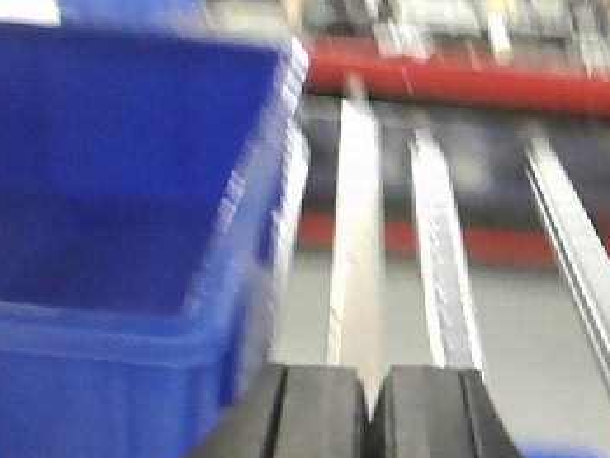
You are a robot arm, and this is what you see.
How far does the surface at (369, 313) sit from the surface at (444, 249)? 13.2cm.
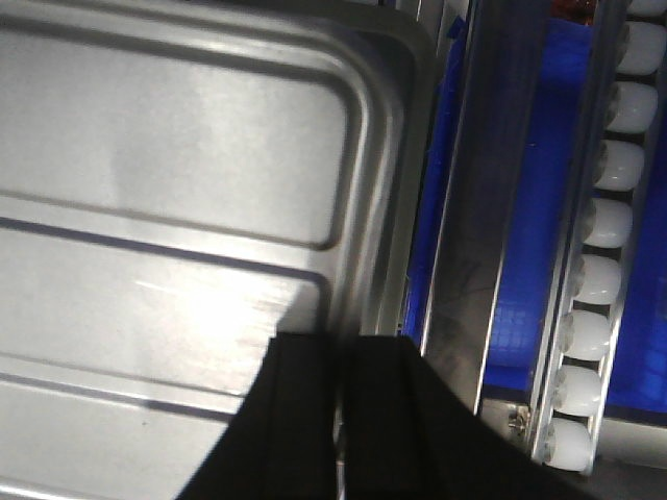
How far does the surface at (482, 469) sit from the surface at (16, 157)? 11.6cm.
